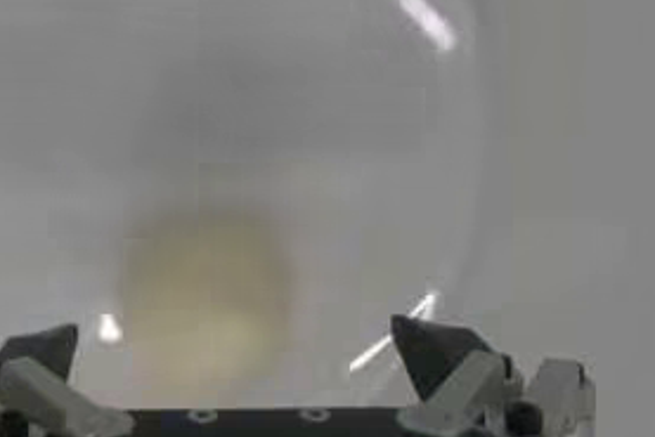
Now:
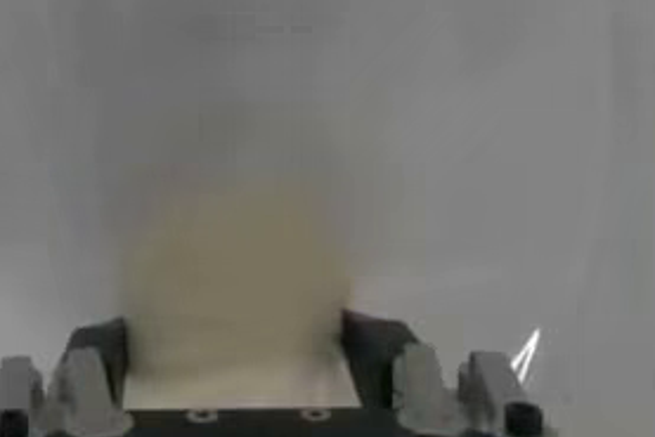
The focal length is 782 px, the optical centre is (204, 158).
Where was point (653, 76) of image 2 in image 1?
[522, 165]
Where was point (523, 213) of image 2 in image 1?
[418, 249]
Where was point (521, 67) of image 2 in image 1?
[428, 147]
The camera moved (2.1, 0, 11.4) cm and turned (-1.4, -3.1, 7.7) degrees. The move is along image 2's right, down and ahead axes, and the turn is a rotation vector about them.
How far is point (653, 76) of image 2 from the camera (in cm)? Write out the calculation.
Same point in image 1: (522, 165)
Lens distortion: small
Without the rotation = (522, 165) rotated by (1.4, 3.1, -7.7) degrees = (569, 99)
Parallax in x = 569 - 653 = -84 px
Pixels from centre = 569 - 204 = 365 px
Depth = (focal length × move right - pixels from centre × move ahead) / parallax = (782 × 2.1 - 365 × 11.4) / (-84) = (1642.2 - 4161) / (-84) = -2518.8 / (-84) = 30.0 cm
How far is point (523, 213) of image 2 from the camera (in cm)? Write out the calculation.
Same point in image 1: (418, 249)
Lens distortion: small
Without the rotation = (418, 249) rotated by (1.4, 3.1, -7.7) degrees = (473, 198)
Parallax in x = 473 - 523 = -50 px
Pixels from centre = 473 - 204 = 269 px
Depth = (focal length × move right - pixels from centre × move ahead) / parallax = (782 × 2.1 - 269 × 11.4) / (-50) = (1642.2 - 3066.6) / (-50) = -1424.4 / (-50) = 28.5 cm
